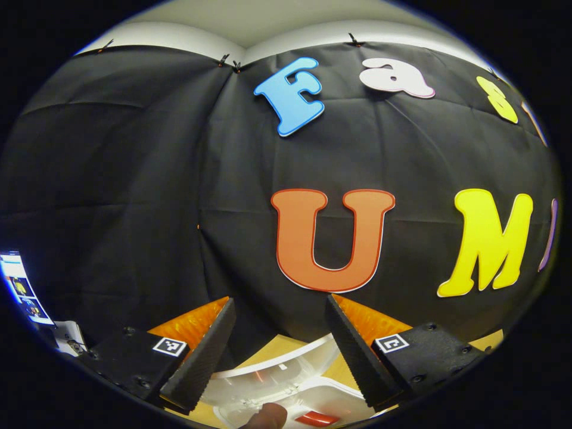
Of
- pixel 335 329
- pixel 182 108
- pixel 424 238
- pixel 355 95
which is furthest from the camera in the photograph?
pixel 182 108

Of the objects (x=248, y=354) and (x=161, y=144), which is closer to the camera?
(x=161, y=144)

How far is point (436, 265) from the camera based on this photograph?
0.32m

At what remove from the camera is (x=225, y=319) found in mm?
109

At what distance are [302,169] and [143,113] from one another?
562 millimetres

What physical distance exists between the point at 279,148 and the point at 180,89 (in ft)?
1.58

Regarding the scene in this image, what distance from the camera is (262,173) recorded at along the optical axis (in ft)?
1.74

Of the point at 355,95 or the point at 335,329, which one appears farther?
the point at 355,95

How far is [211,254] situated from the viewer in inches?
22.94

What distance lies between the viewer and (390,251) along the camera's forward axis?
0.38 m

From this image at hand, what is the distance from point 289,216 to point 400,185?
0.948 ft

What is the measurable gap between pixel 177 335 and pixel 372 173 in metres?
0.47

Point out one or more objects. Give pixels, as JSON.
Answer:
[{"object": "raised lid", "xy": [284, 369]}, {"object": "red can", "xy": [317, 419]}]

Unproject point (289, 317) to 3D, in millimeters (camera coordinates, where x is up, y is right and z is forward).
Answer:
(-343, 11, 483)

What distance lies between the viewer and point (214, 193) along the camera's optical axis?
56.8 cm

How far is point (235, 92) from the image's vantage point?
1.906 ft

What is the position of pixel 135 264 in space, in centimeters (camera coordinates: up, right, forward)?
(-16.7, -45.4, 42.4)

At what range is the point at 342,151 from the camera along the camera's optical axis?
44.3 centimetres
